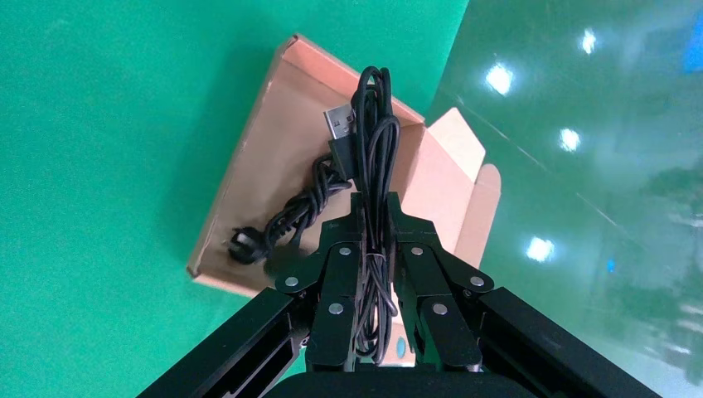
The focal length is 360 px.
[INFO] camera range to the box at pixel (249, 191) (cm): 35.6
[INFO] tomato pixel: Not in the image
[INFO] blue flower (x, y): Not in frame
